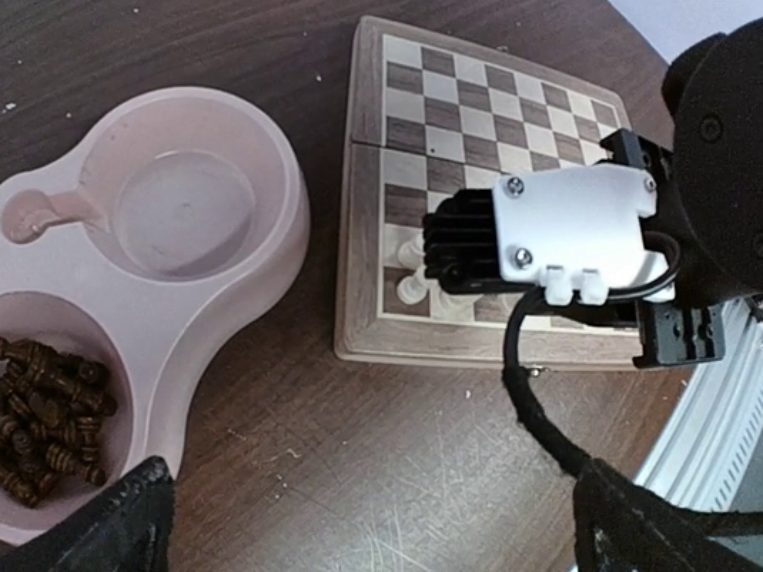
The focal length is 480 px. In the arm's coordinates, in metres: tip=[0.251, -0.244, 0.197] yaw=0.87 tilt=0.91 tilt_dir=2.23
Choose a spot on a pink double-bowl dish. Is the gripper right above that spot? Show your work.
Pink double-bowl dish: at (96, 271)
Going straight down, the gripper lands at: (289, 472)
Gap right in the picture ≈ -0.113 m
Gap up in the picture ≈ 0.089 m
Picture right, in the arm's axes = (cos(yaw), sin(yaw)) = (cos(0.87), sin(0.87)) = (0.645, 0.764)
Picture up, in the arm's axes = (-sin(yaw), cos(yaw)) = (-0.764, 0.645)
Move = gap right × picture right + gap up × picture up = -0.113 × (0.645, 0.764) + 0.089 × (-0.764, 0.645) = (-0.141, -0.029) m
New position = tip + move = (0.251, -0.244) + (-0.141, -0.029) = (0.110, -0.273) m
Distance to move = √((-0.141)² + (-0.029)²) = 0.144 m
Lined up (within 0.02 m)? 0.144 ≥ 0.02, so no
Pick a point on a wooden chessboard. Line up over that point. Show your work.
Wooden chessboard: at (451, 114)
Going straight down, the gripper lands at: (289, 472)
Gap right in the picture ≈ 0.103 m
Gap up in the picture ≈ 0.258 m
Picture right, in the arm's axes = (cos(yaw), sin(yaw)) = (cos(0.87), sin(0.87)) = (0.645, 0.764)
Picture up, in the arm's axes = (-sin(yaw), cos(yaw)) = (-0.764, 0.645)
Move = gap right × picture right + gap up × picture up = 0.103 × (0.645, 0.764) + 0.258 × (-0.764, 0.645) = (-0.131, 0.245) m
New position = tip + move = (0.251, -0.244) + (-0.131, 0.245) = (0.120, 0.001) m
Distance to move = √((-0.131)² + 0.245²) = 0.278 m
Lined up before moving (within 0.02 m)? 0.278 ≥ 0.02, so no
